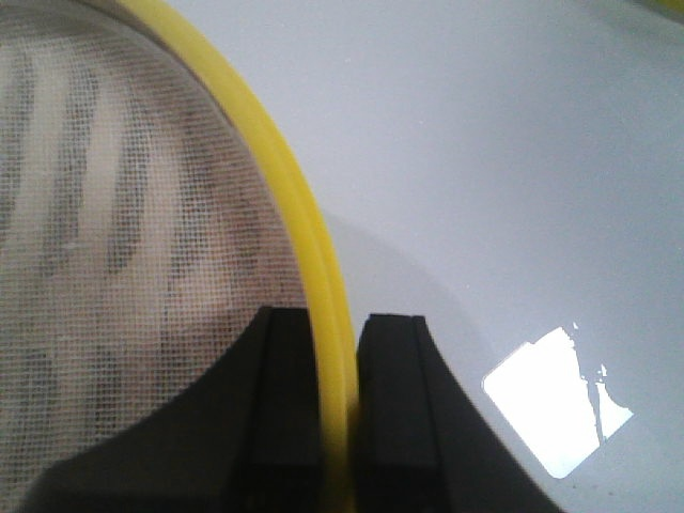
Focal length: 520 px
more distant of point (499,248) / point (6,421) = point (499,248)
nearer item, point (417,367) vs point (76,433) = point (417,367)
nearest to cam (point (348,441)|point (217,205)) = point (348,441)
